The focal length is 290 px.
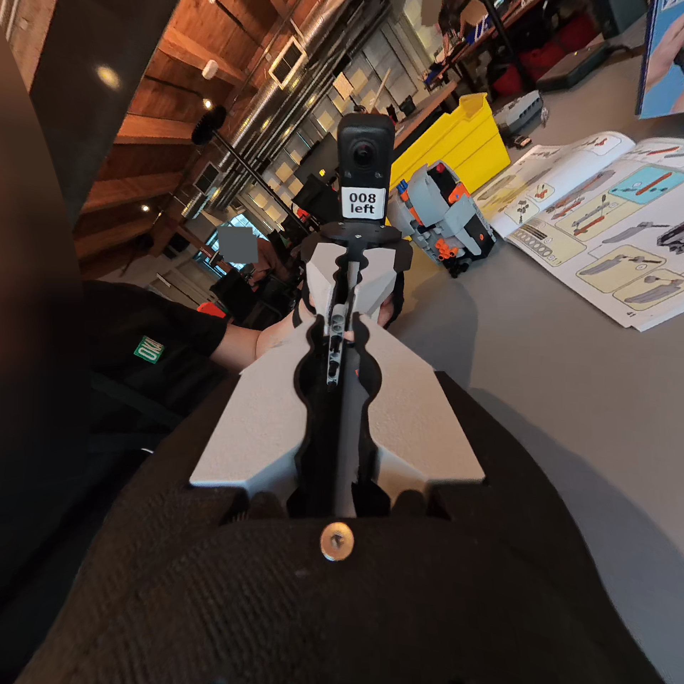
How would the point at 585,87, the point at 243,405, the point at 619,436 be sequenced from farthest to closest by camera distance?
the point at 585,87, the point at 619,436, the point at 243,405

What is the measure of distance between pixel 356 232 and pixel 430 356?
0.13 m

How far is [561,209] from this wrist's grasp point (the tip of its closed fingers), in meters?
0.25

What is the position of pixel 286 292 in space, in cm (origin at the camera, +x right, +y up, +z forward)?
(-70.7, 63.1, 364.1)

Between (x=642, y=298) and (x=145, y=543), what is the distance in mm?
251

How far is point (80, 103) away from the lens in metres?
2.56

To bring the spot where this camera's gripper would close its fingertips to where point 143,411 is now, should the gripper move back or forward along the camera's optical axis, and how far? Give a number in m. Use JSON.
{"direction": "forward", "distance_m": 0.149}

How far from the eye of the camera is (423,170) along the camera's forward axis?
275 mm

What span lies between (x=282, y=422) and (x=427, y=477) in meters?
0.04

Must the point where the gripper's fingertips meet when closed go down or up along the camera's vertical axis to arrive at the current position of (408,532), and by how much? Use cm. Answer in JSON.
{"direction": "down", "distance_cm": 4.7}

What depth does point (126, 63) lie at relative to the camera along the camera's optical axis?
247.6 centimetres

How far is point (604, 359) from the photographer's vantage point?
0.536ft

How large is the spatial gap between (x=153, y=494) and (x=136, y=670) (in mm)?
29

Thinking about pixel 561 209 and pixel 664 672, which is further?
pixel 561 209

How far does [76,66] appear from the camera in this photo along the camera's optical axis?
2373mm

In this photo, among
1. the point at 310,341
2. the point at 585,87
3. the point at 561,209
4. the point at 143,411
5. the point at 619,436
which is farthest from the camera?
the point at 585,87

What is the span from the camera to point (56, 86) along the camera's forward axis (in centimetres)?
242.4

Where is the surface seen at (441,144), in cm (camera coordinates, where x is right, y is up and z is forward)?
(14.8, 29.3, 42.6)

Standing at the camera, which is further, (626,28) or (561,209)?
(626,28)

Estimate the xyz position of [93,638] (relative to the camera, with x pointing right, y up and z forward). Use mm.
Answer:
(-35, -42, 40)

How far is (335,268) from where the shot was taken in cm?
19.4

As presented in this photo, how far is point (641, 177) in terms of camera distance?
8.84 inches

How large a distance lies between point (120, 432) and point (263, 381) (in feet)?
0.91

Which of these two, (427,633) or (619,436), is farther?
(619,436)

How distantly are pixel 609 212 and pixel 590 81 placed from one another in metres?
0.38

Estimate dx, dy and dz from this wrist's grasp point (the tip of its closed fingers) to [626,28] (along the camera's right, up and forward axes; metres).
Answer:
(0.455, 0.487, 0.304)

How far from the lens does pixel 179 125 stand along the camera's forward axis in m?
4.96
